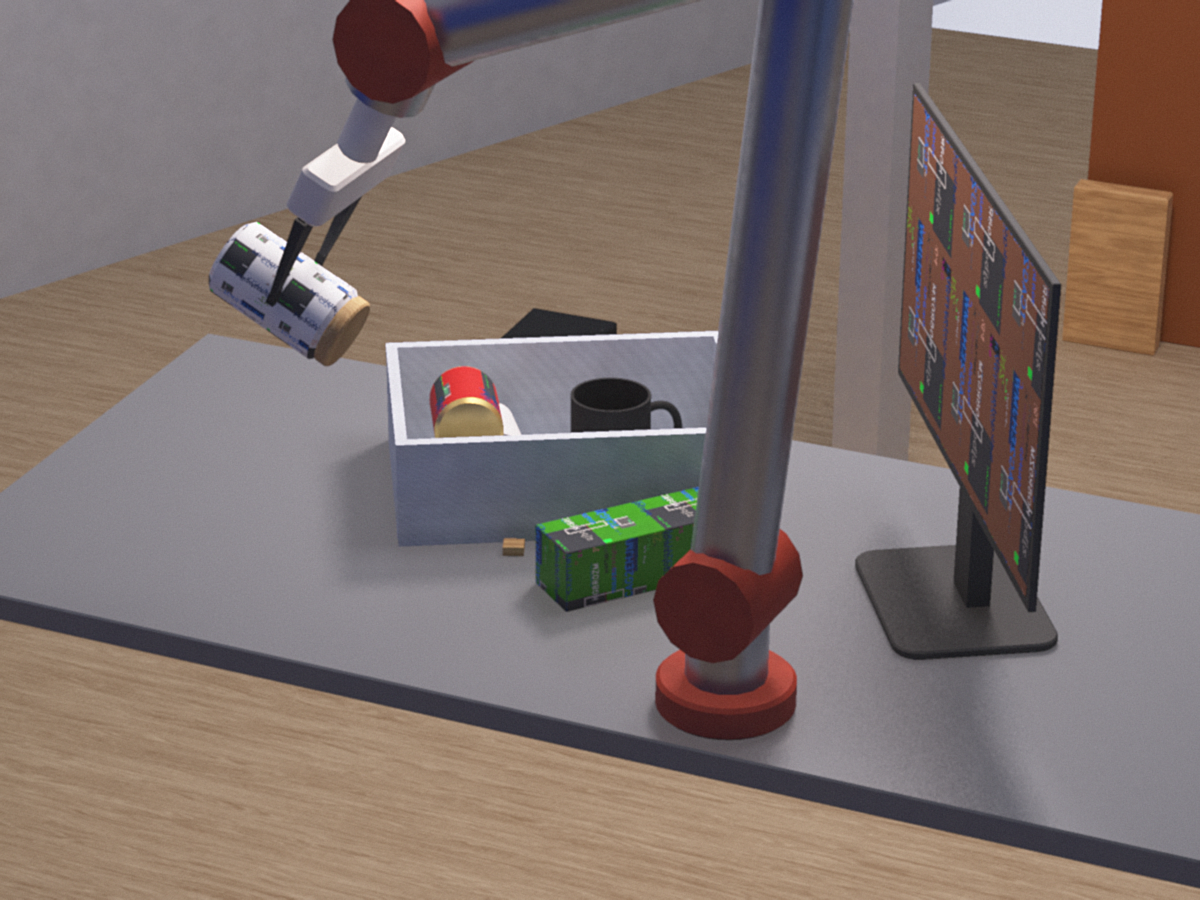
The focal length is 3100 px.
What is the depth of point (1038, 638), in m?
3.09
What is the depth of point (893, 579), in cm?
320.2
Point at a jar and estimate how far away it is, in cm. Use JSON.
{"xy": [303, 299], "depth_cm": 300.1}
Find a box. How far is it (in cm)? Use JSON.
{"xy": [613, 549], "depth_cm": 315.1}
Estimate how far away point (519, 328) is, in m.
5.02
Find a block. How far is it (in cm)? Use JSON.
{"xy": [513, 547], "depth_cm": 325.8}
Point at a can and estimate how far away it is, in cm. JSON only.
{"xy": [465, 405], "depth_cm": 326.3}
